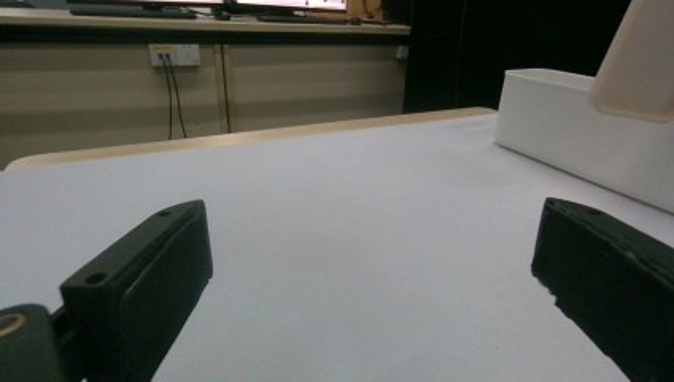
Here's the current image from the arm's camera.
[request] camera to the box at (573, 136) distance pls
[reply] ~14.9 in
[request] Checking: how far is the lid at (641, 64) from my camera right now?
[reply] ~10.5 in
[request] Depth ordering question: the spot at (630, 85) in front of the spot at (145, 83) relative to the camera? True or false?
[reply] true
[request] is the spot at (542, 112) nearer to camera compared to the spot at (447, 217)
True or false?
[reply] false
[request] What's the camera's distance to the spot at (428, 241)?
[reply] ~10.7 in
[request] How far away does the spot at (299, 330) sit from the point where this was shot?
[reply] ~7.6 in
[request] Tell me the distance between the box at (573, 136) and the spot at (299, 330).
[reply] ~14.3 in
